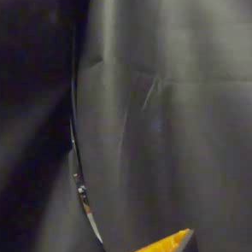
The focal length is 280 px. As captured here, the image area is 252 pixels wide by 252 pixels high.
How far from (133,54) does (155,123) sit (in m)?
0.108

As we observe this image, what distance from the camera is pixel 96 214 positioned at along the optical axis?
40.6 cm

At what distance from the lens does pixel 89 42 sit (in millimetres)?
375

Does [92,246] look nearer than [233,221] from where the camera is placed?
No

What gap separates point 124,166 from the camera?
37.8cm

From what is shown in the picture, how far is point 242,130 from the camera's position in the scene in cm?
31.9

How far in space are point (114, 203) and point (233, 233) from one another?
0.172 meters

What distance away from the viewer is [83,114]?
0.386 meters

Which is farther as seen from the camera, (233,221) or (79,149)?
(79,149)

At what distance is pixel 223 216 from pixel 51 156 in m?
0.253

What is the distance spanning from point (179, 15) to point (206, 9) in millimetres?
38

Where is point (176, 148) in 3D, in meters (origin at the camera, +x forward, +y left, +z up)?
(0.364, -0.066, -0.033)

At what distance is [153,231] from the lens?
38.4 centimetres

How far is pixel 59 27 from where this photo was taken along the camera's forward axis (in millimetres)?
358

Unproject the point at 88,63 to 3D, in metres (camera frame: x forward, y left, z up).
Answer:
(0.377, 0.057, 0.092)

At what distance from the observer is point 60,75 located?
14.93 inches

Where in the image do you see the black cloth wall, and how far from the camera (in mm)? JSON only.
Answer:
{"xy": [199, 129], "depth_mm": 347}
